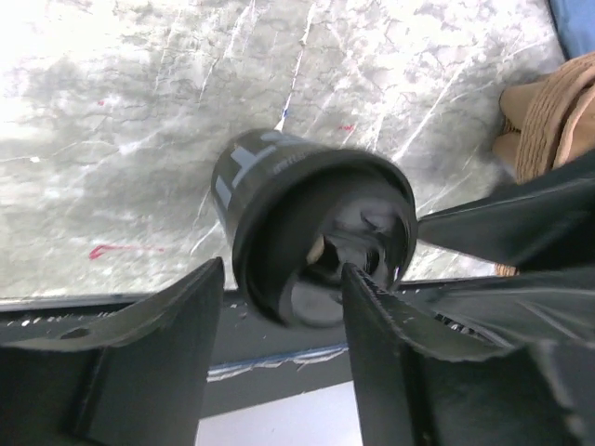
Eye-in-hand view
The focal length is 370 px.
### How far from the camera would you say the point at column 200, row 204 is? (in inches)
8.8 in.

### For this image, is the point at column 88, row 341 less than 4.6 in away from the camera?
Yes.

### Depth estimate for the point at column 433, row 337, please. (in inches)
2.9 in.

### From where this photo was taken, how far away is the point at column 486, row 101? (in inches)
11.9 in.

